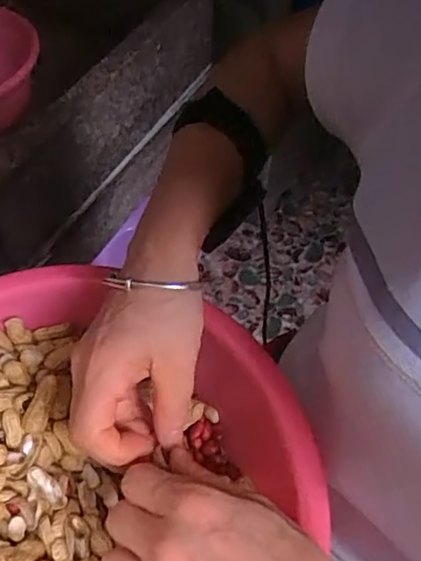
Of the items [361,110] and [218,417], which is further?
[218,417]

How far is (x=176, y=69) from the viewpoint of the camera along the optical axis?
112.0 cm

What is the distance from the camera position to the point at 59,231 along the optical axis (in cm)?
96.7

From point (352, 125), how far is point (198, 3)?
89.7cm

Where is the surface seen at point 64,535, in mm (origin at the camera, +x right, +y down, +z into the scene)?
(-79, 137, 286)

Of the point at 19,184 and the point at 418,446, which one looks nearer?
the point at 418,446

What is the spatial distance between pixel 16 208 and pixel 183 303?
0.66 meters

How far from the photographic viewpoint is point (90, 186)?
1.00 meters

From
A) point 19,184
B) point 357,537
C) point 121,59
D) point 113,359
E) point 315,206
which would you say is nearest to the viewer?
point 113,359

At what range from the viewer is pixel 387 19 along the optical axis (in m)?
0.30

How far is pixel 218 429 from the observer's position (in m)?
0.34

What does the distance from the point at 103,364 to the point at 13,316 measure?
10.9 cm

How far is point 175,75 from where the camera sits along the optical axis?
112.9cm

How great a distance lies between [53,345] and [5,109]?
913 millimetres

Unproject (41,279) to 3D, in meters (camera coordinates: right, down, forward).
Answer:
(-0.108, -0.001, 0.338)

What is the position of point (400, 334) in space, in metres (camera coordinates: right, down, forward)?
(0.074, 0.021, 0.222)

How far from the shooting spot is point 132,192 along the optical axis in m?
1.11

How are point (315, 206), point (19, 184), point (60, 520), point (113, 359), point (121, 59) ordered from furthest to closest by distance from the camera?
point (315, 206) → point (121, 59) → point (19, 184) → point (60, 520) → point (113, 359)

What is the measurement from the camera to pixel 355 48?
0.31 meters

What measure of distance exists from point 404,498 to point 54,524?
0.18 m

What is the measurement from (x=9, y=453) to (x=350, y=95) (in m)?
0.28

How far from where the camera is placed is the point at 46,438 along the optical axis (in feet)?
1.04

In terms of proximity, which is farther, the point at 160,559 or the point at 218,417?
the point at 218,417
